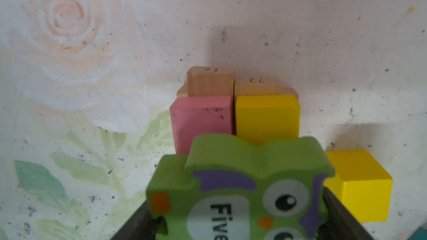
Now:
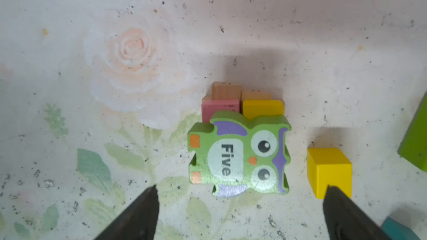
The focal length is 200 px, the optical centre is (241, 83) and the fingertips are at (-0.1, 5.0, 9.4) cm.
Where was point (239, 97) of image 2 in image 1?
[231, 92]
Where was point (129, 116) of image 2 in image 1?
[78, 116]
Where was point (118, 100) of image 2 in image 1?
[57, 95]
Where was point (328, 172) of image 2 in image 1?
[359, 191]
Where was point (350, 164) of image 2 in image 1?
[389, 179]
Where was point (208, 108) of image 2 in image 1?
[183, 115]
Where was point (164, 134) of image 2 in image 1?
[130, 139]
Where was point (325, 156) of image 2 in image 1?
[353, 168]
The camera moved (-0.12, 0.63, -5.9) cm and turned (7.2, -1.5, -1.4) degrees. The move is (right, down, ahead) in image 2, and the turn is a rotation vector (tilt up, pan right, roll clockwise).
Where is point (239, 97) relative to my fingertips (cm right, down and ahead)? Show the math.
In image 1: (231, 92)
Lens distortion: small
Corrected for the turn = (231, 92) rotated by (-7.2, 1.5, 1.4) degrees = (236, 117)
Parallax in y = 117 - 97 = 20 px
Pixels from centre = 117 - 83 = 34 px
Depth = (focal length × move down - pixels from centre × move ahead) / parallax = (200 × 0.63 - 34 × (-5.9)) / 20 = (126 - (-200.6)) / 20 = 326.6 / 20 = 16.3 cm
Right of the camera = (x - centre x) × depth / focal length = (239 - 241) × 16.3 / 200 = -0.2 cm
Down from the camera = (y - centre y) × depth / focal length = (97 - 83) × 16.3 / 200 = 1.1 cm
Offset = (right, down, depth) - fingertips = (-0.2, 1.1, 16.3) - (-0.1, 5.0, 9.4) = (-0.1, -3.9, 6.9) cm
Between the fingers? no
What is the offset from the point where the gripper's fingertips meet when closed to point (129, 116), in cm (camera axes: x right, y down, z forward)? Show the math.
In image 1: (78, 116)
Lens distortion: small
Corrected for the turn = (78, 116) rotated by (-7.2, 1.5, 1.4) degrees = (81, 137)
Parallax in x = 81 - 129 = -48 px
Pixels from centre = 81 - 241 = -160 px
Depth = (focal length × move right - pixels from centre × move ahead) / parallax = (200 × (-0.12) - (-160) × (-5.9)) / (-48) = (-24 - 944) / (-48) = -968 / (-48) = 20.2 cm
Right of the camera ≈ -11.2 cm
Down from the camera ≈ 3.1 cm
Offset = (right, down, depth) - fingertips = (-11.2, 3.1, 20.2) - (-0.1, 5.0, 9.4) = (-11.1, -1.9, 10.8) cm
Between the fingers? no
